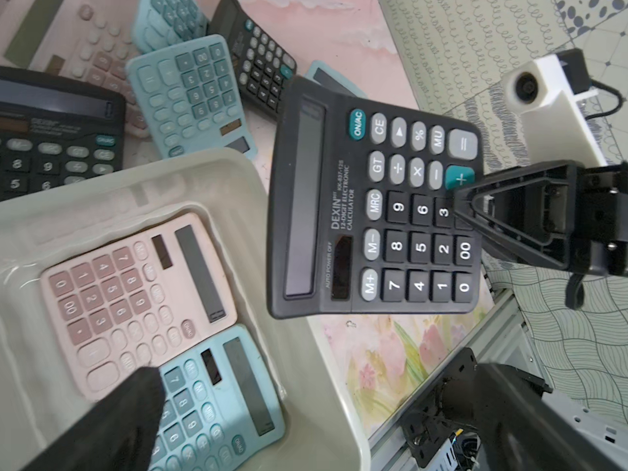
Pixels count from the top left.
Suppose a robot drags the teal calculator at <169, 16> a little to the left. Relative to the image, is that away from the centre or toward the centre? away from the centre
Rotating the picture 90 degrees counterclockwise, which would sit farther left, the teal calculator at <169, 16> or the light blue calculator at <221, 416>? the teal calculator
